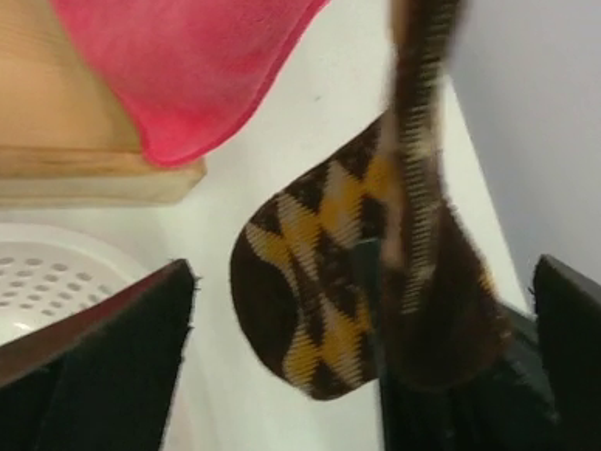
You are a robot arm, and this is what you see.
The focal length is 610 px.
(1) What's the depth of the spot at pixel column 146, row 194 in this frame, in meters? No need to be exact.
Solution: approx. 0.39m
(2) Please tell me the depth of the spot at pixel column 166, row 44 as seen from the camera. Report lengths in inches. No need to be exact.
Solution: approx. 12in
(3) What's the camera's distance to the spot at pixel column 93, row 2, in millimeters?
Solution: approx. 359mm
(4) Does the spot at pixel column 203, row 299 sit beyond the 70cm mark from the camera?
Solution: no
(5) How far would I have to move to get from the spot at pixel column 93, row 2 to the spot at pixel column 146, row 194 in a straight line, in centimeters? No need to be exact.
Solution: approx. 12cm
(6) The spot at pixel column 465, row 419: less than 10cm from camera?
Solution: no
